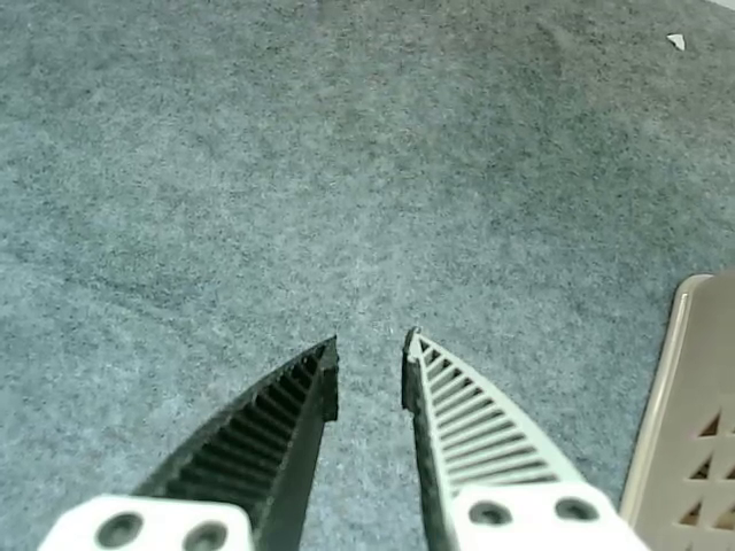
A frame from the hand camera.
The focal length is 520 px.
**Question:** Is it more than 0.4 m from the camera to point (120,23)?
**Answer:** no

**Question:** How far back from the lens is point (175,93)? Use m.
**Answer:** Looks like 0.238 m.

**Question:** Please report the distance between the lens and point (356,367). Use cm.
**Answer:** It's 20.5 cm away.

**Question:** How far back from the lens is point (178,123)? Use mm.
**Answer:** It's about 233 mm away.

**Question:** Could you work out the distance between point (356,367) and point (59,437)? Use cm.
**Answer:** Best guess: 10.8 cm.

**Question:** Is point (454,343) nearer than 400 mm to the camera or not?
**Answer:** yes

